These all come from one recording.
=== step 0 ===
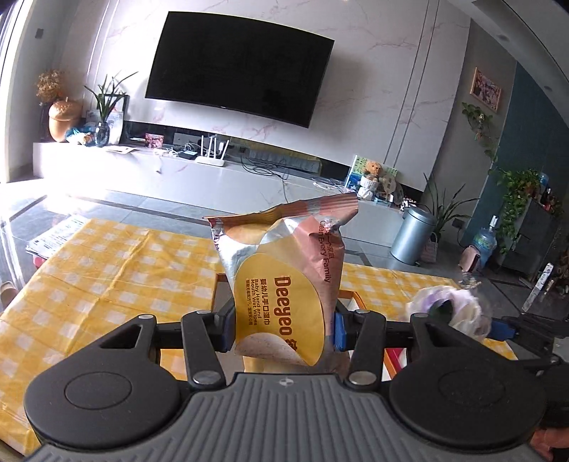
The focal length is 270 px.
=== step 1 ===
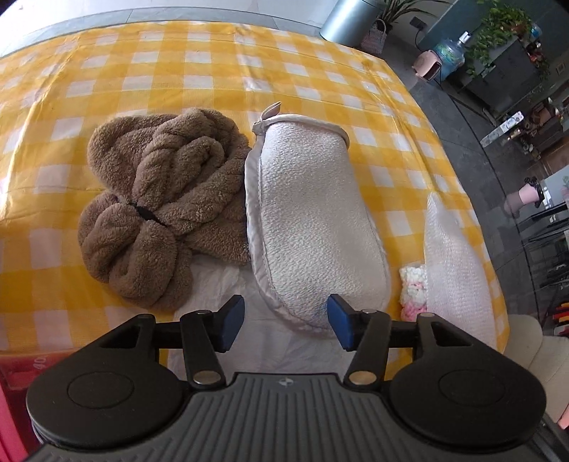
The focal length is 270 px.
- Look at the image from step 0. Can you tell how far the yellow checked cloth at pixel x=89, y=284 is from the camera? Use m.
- Approximately 0.37 m
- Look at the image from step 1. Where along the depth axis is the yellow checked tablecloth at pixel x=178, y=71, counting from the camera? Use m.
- Approximately 0.22 m
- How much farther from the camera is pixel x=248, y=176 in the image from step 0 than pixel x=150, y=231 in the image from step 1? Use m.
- 1.54 m
